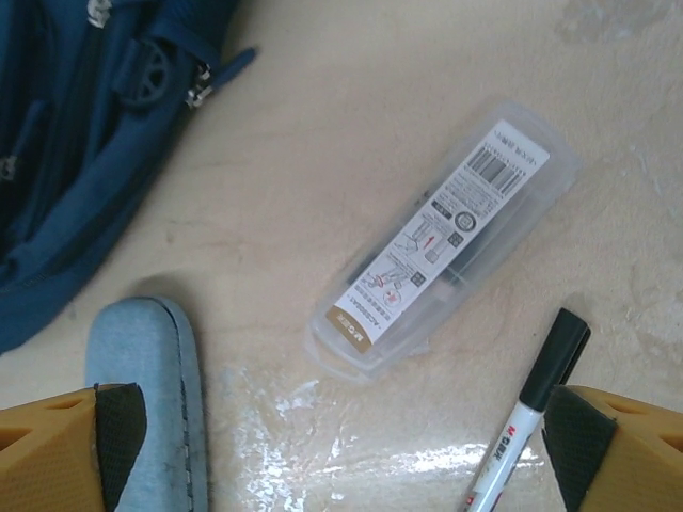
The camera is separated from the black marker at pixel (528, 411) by 17.3 cm.
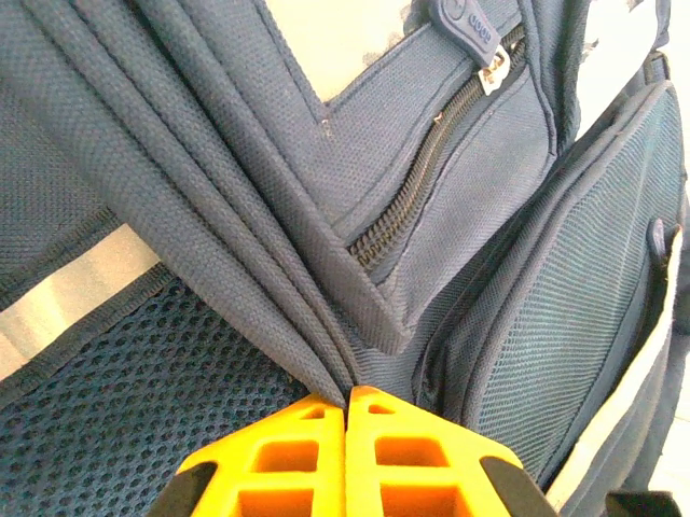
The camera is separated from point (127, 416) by 9.6 cm.
